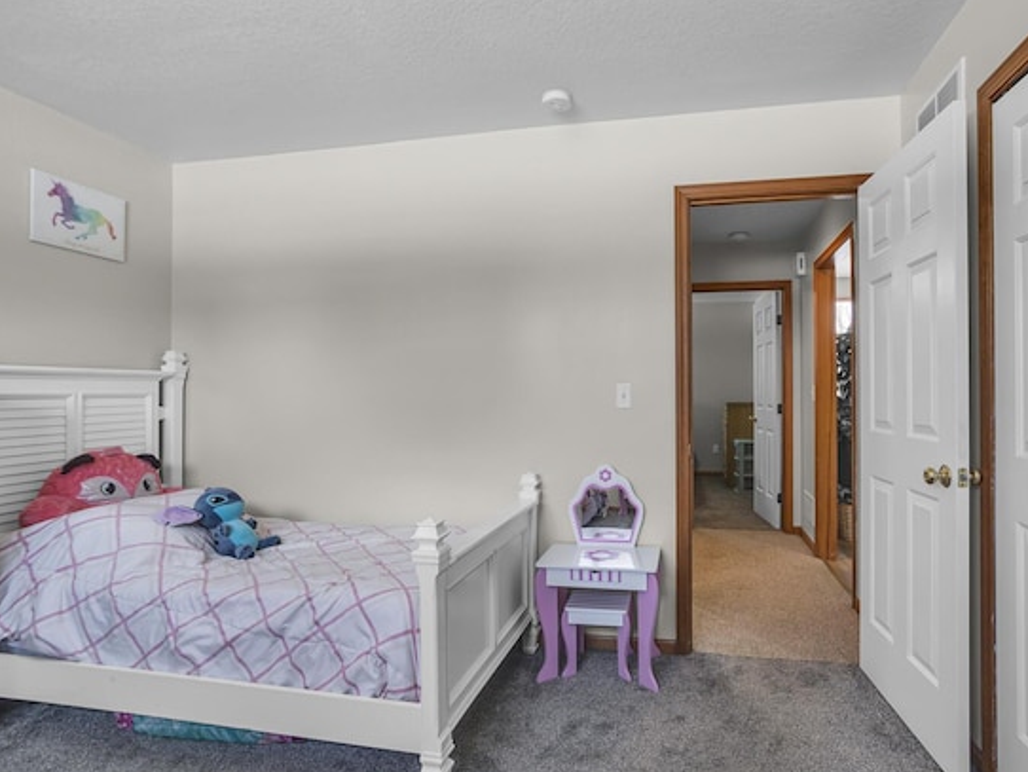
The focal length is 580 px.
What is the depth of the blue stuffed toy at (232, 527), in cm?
212.9
